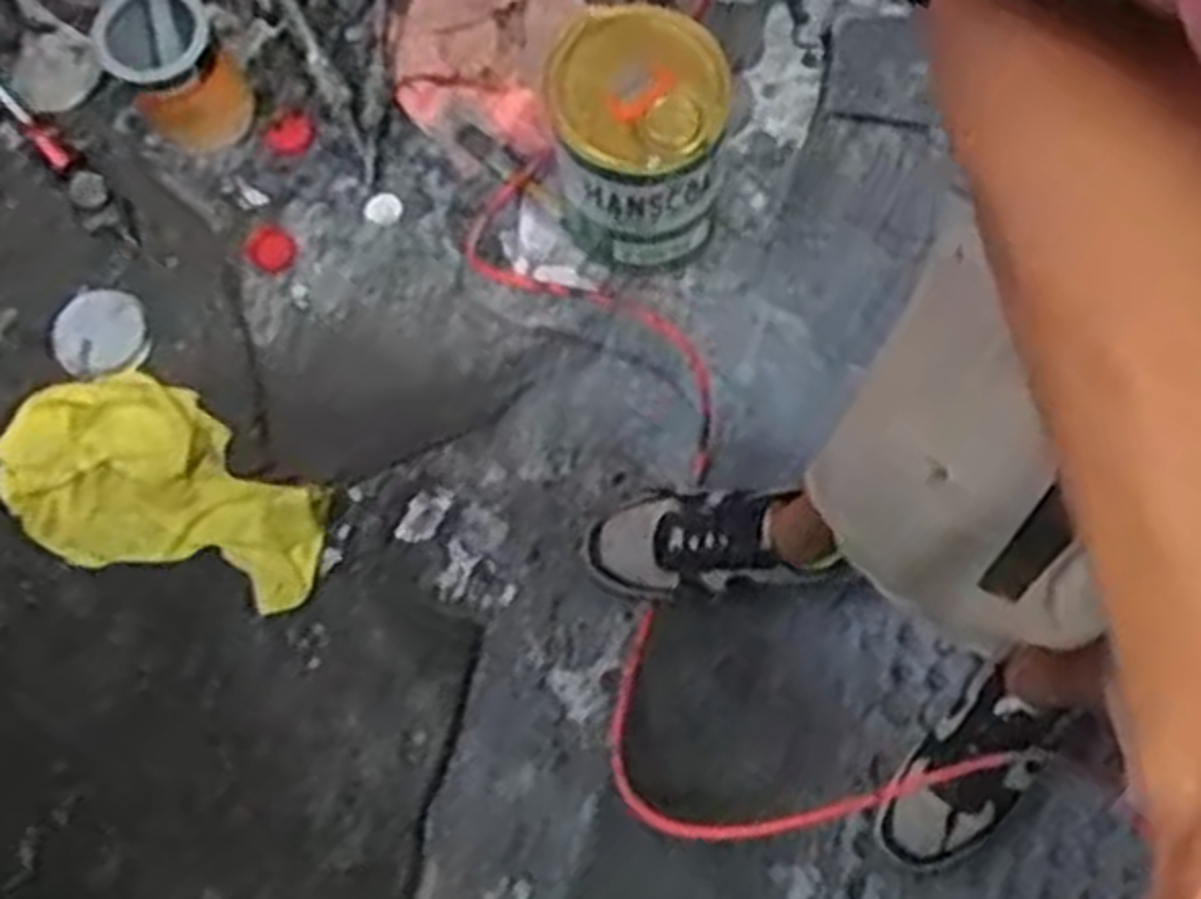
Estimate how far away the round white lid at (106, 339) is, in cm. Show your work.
Opposite edges: (48, 337), (150, 337)
Physical size ≈ 10.1 cm
Size in the image = 150 - 48 = 102 px
Focal length ≈ 1370 px
Distance from the camera = focal length * physical size / size in the image = 1370 * 10.1 / 102 = 135.7 cm
